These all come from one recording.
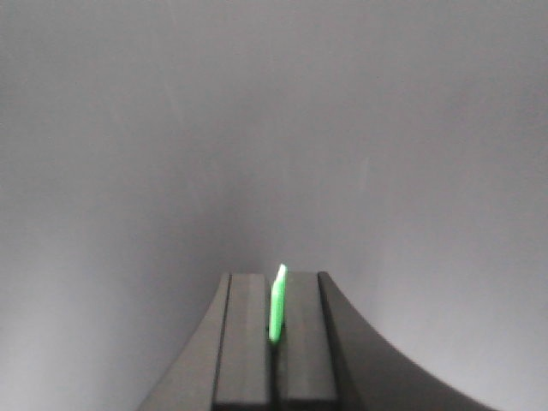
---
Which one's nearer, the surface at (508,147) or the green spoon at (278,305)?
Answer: green spoon at (278,305)
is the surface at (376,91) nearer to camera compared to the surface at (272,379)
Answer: no
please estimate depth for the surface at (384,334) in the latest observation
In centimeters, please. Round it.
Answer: 22
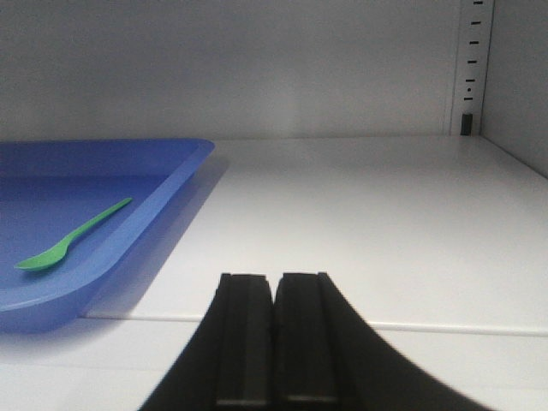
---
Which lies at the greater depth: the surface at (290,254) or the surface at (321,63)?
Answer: surface at (321,63)
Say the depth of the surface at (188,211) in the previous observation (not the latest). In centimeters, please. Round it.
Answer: 24
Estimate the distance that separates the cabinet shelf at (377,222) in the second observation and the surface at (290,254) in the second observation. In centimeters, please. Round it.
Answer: 7
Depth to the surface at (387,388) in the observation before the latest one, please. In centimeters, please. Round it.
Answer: 6
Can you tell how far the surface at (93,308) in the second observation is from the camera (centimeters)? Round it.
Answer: 20
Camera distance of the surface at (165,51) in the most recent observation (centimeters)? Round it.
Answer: 51
